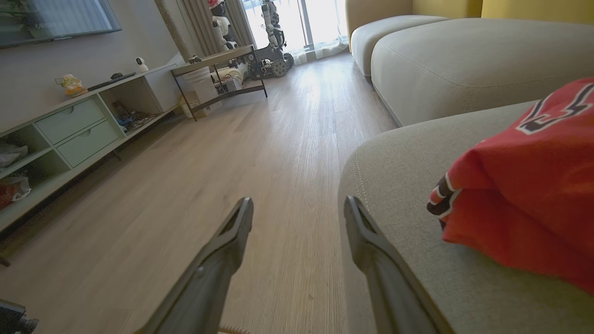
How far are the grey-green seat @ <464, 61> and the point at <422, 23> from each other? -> About 1.02m
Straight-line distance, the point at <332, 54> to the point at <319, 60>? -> About 0.22m
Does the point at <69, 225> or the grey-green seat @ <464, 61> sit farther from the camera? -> The point at <69, 225>
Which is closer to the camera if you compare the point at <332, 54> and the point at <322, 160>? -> The point at <322, 160>
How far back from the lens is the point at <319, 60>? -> About 3.20m
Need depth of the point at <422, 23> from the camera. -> About 1.35m
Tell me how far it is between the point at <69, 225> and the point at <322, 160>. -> About 1.31m
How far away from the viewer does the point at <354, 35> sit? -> About 2.17m
